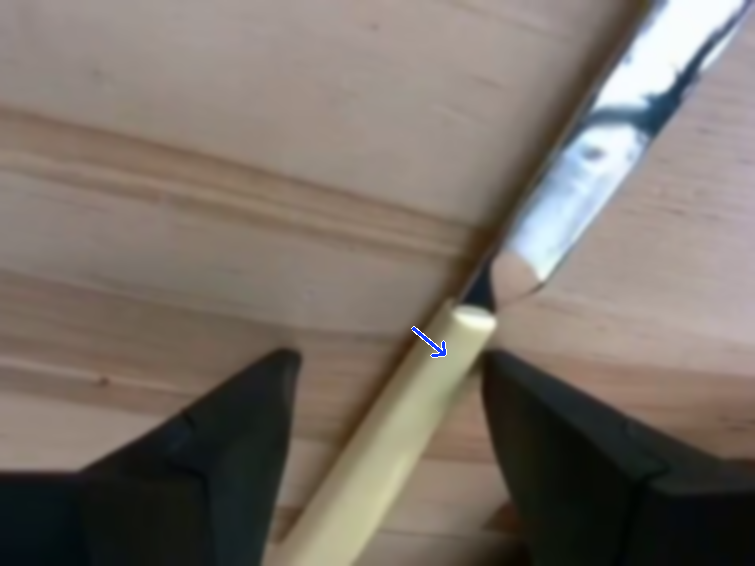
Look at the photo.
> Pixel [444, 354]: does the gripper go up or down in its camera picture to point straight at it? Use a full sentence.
In the wrist camera image, pointing straight at pixel [444, 354] requires the gripper to move up.
